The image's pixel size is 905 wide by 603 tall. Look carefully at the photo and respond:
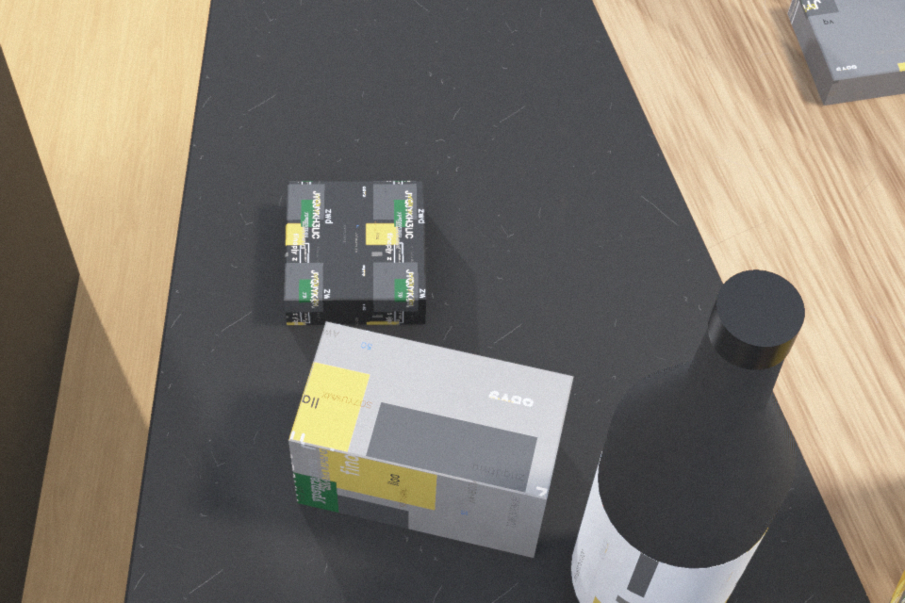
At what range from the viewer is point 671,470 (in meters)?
0.590

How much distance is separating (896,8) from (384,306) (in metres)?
0.375

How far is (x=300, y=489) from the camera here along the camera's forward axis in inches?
30.92

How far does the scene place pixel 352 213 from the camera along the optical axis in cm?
85.9

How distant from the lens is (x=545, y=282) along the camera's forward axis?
2.869ft

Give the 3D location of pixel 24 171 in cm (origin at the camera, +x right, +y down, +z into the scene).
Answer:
(-37.1, -11.2, 133.8)

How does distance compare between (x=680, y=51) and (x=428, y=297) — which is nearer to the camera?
(x=428, y=297)

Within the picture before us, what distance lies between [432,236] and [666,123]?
0.534ft

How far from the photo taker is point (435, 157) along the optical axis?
3.000 feet

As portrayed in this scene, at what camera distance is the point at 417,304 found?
2.750 feet

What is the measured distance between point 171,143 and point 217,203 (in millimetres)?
782

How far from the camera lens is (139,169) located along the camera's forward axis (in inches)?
64.25

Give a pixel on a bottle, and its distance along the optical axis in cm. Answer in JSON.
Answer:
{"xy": [695, 461], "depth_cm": 58.2}

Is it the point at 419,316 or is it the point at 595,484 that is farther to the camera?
the point at 419,316

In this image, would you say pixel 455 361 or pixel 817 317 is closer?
pixel 455 361

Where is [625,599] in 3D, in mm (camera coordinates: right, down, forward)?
(77, 132, 687)

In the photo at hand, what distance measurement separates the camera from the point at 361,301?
0.834m

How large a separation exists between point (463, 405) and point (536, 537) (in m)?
0.079
